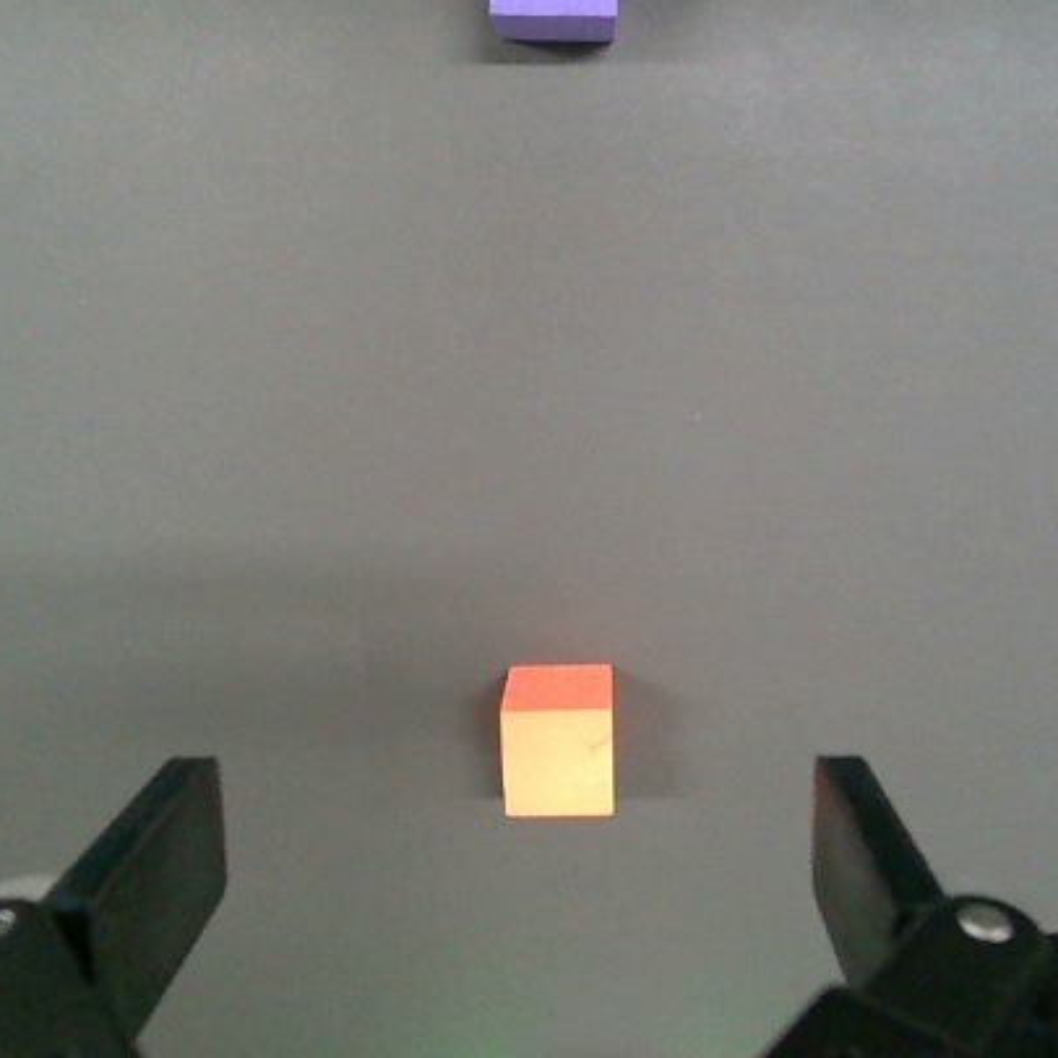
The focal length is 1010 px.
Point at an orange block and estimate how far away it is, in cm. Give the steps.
Location: (558, 741)
Edge pixels: (557, 665), (557, 816)
Size in the image = 816 - 665 = 151 px
Actual size ~ 8.3 cm
Depth = focal length * actual size / size in the image = 1010 * 8.3 / 151 = 55.5 cm
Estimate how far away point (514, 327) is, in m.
0.57
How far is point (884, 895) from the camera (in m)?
0.11
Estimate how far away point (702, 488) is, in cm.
57.9
